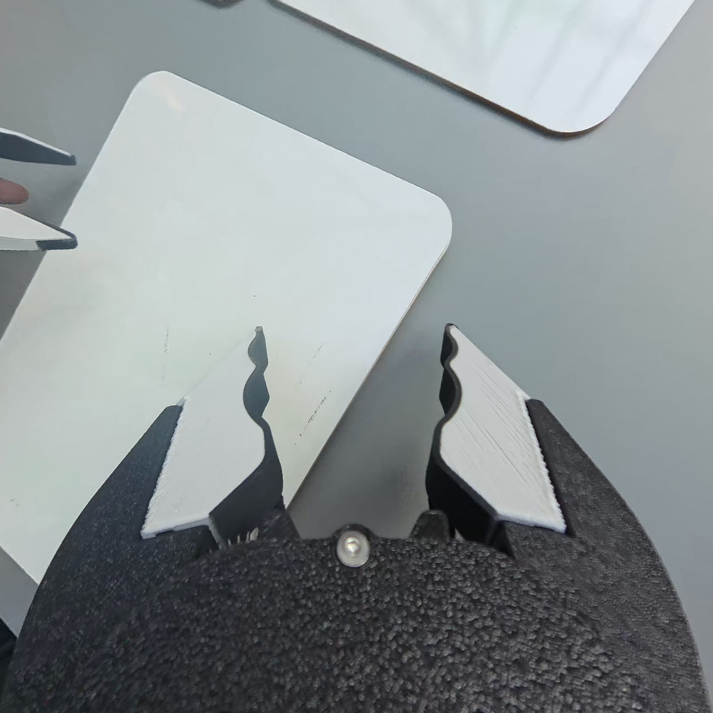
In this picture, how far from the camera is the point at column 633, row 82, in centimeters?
Approx. 14.6 cm.
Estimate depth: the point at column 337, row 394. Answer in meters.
Approx. 0.163 m.
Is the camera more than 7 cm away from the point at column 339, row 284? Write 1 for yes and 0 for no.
1
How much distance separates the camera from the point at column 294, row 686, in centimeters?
Approx. 3.8 cm.
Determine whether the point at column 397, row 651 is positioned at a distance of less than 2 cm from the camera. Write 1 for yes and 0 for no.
0
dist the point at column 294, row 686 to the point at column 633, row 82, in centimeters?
Approx. 25.1 cm.
